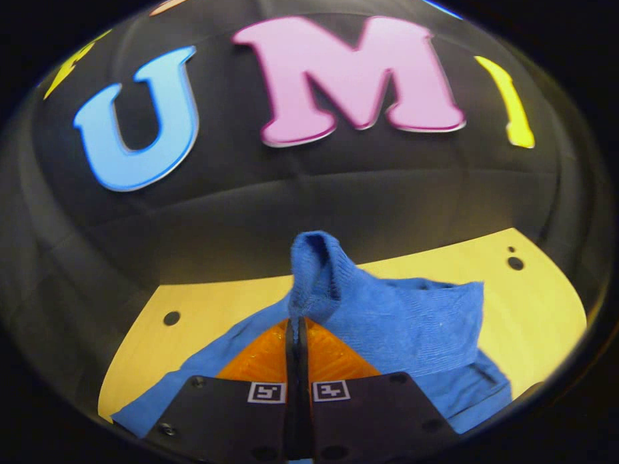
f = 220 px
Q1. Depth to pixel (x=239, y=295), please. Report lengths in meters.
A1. 0.45

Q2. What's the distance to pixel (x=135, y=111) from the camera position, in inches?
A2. 9

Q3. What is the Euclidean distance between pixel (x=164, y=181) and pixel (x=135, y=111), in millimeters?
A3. 185

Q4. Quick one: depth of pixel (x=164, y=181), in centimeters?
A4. 32

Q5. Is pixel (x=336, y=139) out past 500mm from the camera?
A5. No.

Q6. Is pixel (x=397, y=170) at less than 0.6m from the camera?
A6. Yes.

